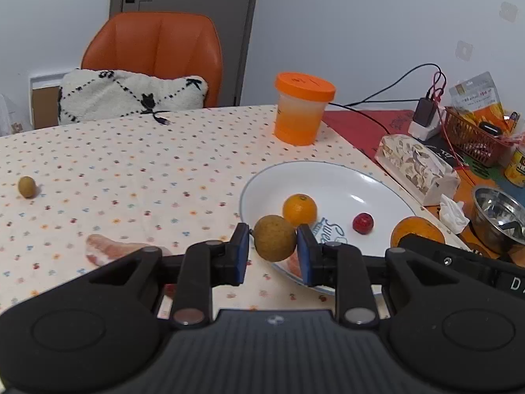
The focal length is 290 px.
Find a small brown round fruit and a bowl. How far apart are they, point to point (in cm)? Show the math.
Small brown round fruit: at (274, 234), depth: about 14.6 cm
Bowl: at (496, 206), depth: about 39.1 cm
Gap across the image: about 38.2 cm
Depth gap = 39.1 - 14.6 = 24.5 cm
Distance = sqrt(gap across the image^2 + depth gap^2) = sqrt(38.2^2 + 24.5^2) = 45.4 cm
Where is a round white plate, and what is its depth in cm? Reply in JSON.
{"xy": [341, 192], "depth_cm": 37.3}
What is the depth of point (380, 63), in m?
1.006
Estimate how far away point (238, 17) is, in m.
1.672
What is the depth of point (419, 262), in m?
0.087
